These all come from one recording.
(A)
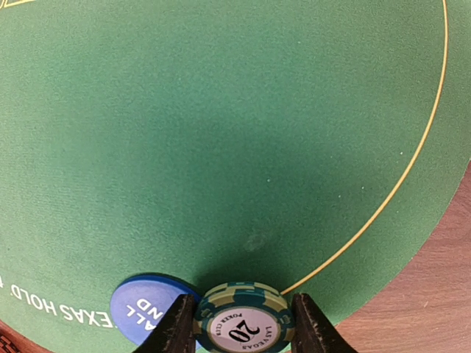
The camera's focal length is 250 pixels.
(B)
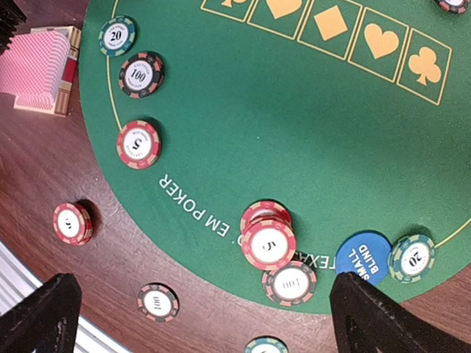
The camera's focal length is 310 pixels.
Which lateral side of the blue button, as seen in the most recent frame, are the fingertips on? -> left
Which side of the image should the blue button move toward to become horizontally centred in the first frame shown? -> right
